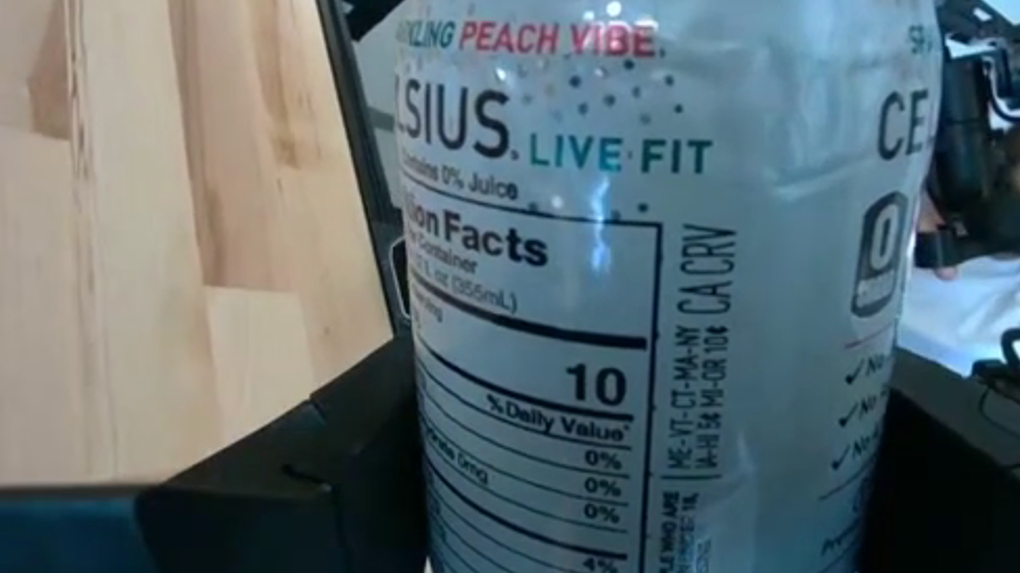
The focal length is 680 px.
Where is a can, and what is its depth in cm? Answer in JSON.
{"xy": [669, 88], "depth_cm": 5.4}
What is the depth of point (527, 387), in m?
0.06
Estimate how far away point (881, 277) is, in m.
0.07
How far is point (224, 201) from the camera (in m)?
0.30
